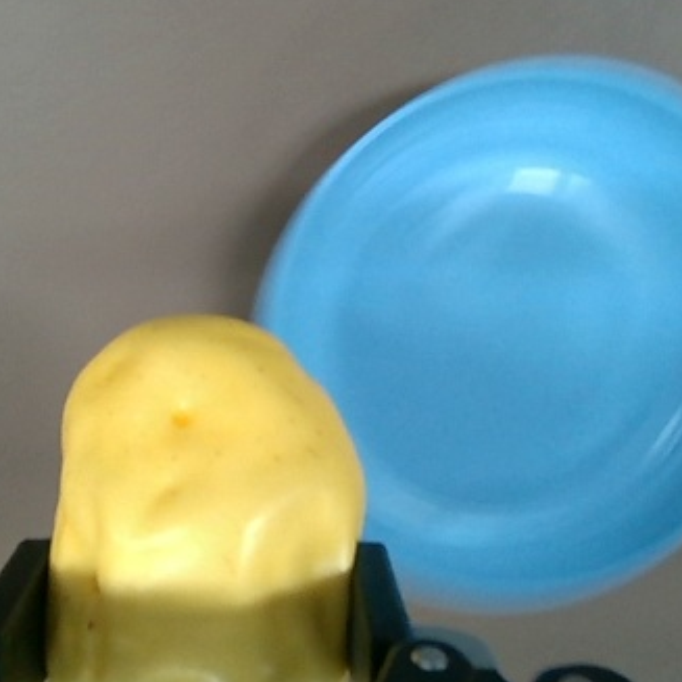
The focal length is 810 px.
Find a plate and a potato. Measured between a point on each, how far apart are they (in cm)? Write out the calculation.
Plate: at (539, 290), depth ≈ 30.5 cm
Potato: at (209, 509), depth ≈ 13.4 cm
Gap across the image ≈ 12.0 cm
Depth gap = 30.5 - 13.4 = 17.1 cm
Total distance = √(gap across the image² + depth gap²) = √(12.0² + 17.1²) = 20.9 cm
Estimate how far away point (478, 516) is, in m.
0.317
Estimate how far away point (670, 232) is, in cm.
30.1
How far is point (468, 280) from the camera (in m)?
0.302
